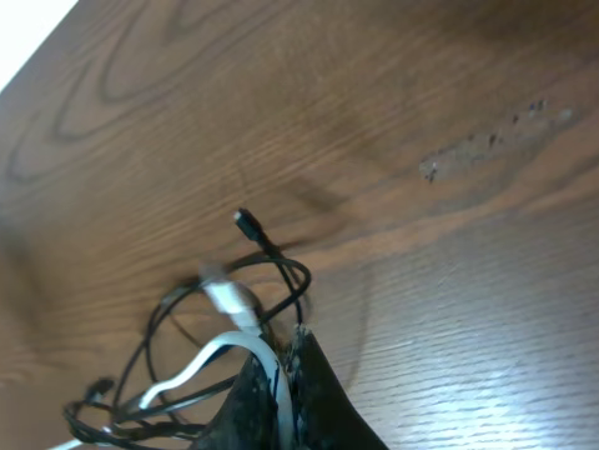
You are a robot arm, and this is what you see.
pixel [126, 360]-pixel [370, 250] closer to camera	pixel [370, 250]
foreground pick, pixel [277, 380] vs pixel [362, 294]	pixel [277, 380]
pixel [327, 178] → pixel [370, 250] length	2.3in
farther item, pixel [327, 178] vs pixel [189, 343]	pixel [189, 343]
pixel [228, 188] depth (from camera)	13.0in
